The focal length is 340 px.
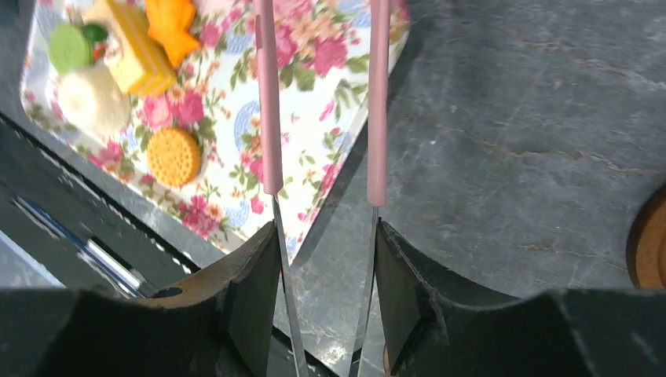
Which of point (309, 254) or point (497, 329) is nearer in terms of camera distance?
point (497, 329)

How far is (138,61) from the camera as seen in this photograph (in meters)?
0.236

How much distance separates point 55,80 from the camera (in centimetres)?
30.7

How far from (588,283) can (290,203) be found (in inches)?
7.88

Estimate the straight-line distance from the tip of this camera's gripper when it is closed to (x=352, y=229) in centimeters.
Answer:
10.0

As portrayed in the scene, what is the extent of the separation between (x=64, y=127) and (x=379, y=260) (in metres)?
0.328

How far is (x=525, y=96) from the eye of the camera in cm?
20.0

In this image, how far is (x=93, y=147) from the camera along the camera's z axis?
30.0 centimetres

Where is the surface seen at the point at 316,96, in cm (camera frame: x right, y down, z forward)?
(-1.1, -6.5, 23.5)

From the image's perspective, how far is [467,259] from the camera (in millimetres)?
226

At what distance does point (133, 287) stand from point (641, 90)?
0.413 meters

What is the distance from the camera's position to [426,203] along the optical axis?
0.749 ft

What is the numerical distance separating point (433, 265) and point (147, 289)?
31.2 cm

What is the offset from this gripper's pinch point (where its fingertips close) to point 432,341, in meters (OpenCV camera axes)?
(0.021, 0.013, -0.084)

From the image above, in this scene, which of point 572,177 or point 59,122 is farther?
point 59,122

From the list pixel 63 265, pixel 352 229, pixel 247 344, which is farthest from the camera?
pixel 63 265

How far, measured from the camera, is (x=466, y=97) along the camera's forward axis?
0.210 meters

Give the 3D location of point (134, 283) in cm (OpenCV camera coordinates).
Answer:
(-18.8, 9.0, 32.3)

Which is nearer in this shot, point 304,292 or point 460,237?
point 460,237

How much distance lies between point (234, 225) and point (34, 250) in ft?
0.829

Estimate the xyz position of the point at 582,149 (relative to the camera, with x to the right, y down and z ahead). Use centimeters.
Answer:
(14.6, -2.3, 19.6)

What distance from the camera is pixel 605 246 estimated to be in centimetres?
20.0

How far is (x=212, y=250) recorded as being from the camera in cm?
29.0

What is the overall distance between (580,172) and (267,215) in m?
0.209

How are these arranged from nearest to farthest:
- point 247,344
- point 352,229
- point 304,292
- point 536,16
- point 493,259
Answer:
point 247,344, point 536,16, point 493,259, point 352,229, point 304,292

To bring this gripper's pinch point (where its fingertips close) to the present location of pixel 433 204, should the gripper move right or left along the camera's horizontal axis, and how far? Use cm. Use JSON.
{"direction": "right", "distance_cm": 7.0}

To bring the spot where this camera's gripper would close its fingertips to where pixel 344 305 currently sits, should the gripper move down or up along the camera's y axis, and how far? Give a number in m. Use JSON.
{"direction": "down", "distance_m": 0.072}
